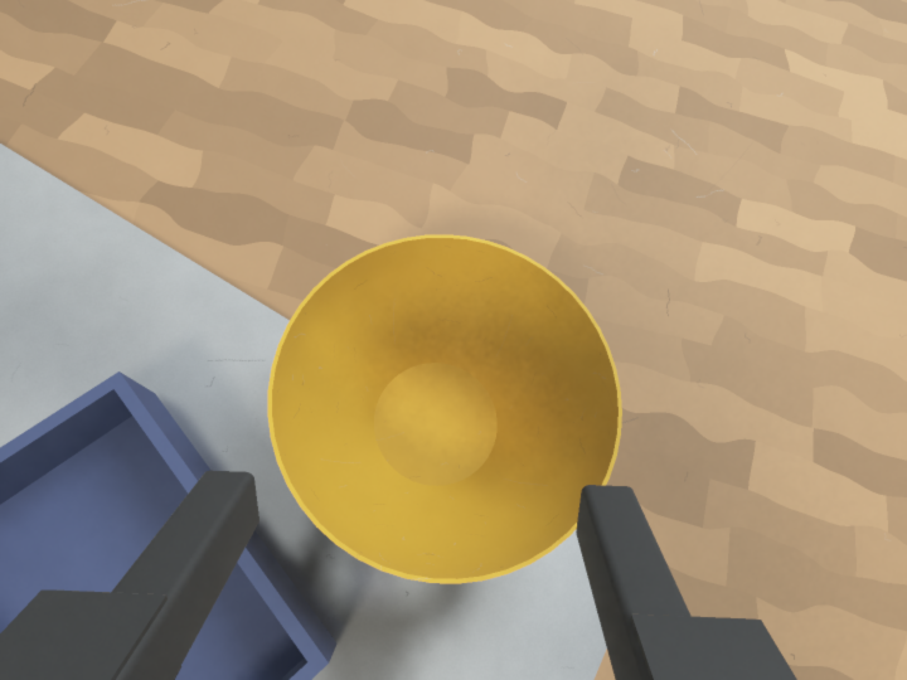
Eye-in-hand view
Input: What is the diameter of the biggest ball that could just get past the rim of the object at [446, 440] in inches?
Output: 5.2
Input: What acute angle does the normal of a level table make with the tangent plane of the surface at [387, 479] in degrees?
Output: 41
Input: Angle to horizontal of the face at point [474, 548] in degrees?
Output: 63
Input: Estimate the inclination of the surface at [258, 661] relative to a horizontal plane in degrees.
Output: 0
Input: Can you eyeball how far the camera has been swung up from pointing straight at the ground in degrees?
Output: 21
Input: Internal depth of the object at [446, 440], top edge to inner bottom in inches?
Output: 2.5
